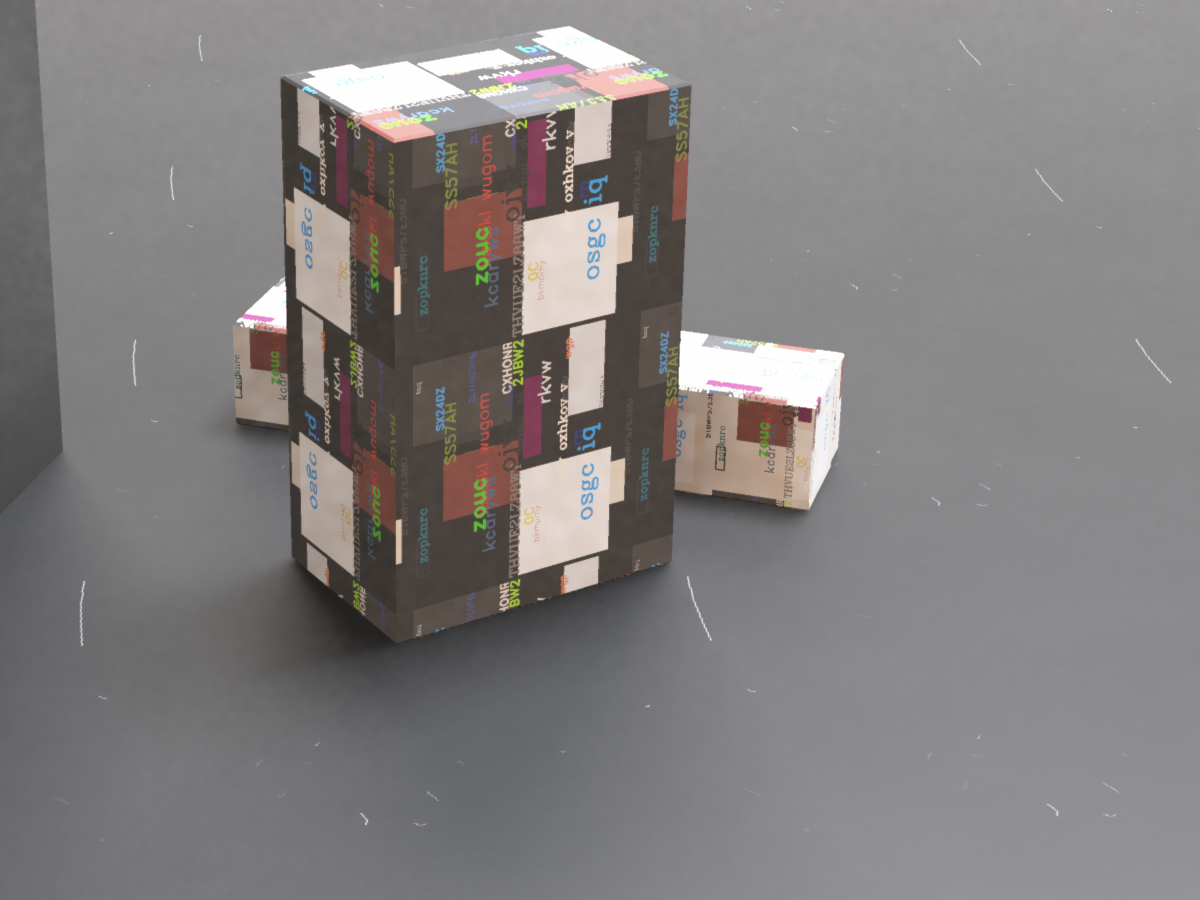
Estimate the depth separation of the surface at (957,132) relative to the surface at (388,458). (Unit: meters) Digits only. 0.463
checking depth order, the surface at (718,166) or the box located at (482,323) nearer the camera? box located at (482,323)
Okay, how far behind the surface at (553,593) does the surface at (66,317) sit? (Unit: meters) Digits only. 0.191
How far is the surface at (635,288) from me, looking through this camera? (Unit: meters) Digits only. 0.850
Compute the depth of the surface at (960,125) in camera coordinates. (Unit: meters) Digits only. 1.297
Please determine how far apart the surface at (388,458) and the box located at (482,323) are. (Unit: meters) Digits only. 0.048
